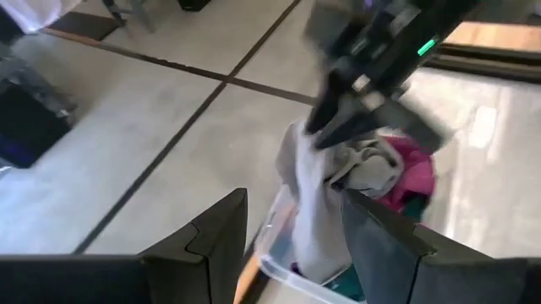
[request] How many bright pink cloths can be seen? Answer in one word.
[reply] One
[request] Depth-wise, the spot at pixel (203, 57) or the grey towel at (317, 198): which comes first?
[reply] the grey towel at (317, 198)
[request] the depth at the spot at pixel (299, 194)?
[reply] about 333 mm
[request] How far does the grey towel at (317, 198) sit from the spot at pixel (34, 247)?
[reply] about 2210 mm
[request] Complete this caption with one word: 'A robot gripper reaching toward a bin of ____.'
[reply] Cloths
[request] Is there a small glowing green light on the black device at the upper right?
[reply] Yes, there is.
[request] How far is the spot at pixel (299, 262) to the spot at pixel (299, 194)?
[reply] about 77 mm
